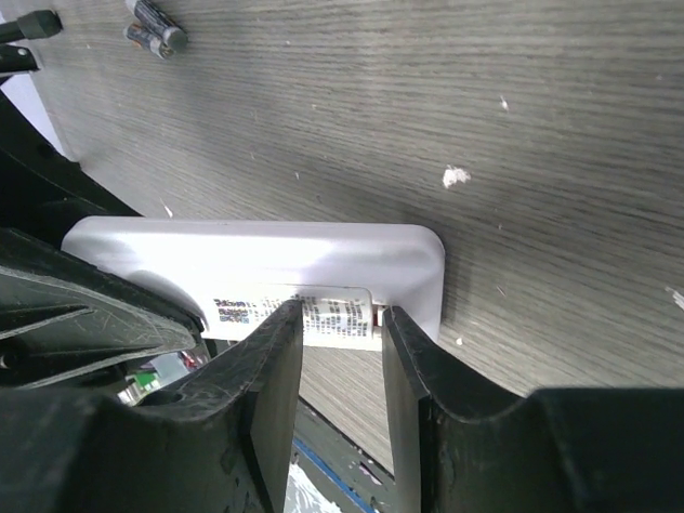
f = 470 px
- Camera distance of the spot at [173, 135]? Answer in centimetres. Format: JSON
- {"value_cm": 29}
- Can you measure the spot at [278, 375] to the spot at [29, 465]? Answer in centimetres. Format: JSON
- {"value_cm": 7}
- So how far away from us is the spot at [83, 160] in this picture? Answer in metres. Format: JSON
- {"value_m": 0.52}
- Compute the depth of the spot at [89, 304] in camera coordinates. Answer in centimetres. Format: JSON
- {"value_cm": 16}
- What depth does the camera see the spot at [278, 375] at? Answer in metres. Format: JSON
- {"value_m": 0.10}
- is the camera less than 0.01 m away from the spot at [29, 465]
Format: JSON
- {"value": false}
